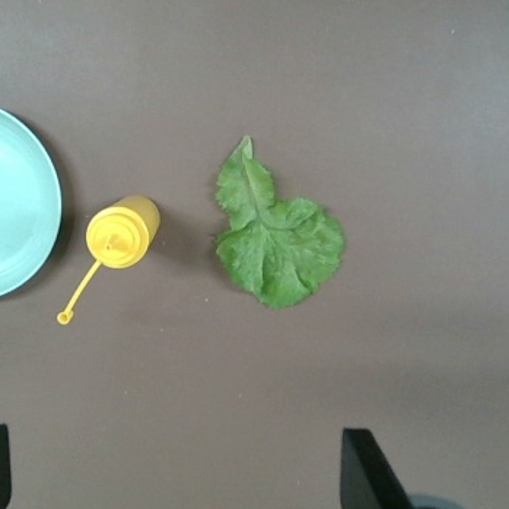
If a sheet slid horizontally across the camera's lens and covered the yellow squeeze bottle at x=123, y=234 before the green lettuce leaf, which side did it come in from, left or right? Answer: left
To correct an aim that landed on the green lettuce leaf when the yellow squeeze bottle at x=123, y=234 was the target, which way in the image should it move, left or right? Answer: left
